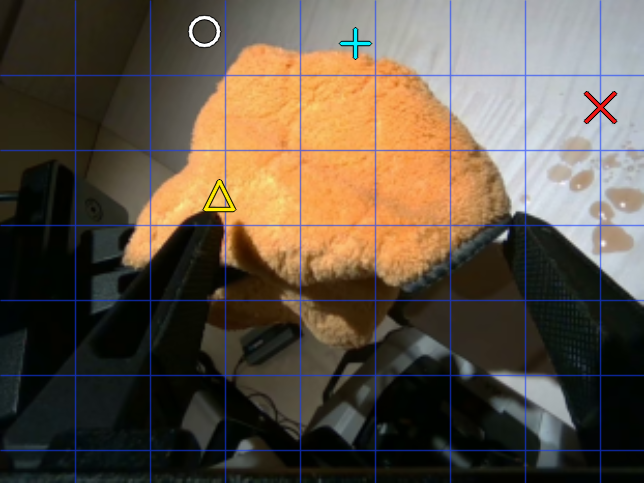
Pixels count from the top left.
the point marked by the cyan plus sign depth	0.46 metres
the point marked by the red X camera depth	0.32 metres
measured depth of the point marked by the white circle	0.62 metres
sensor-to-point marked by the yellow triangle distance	0.15 metres
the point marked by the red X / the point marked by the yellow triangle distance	0.31 metres
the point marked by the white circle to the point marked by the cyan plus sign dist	0.28 metres
